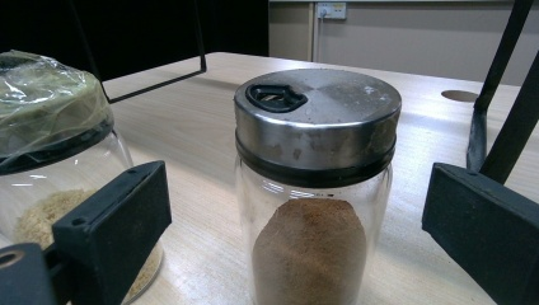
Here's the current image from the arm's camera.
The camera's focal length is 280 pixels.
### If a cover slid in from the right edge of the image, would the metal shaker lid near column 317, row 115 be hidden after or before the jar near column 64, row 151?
before

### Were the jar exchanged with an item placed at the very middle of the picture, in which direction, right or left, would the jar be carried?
right

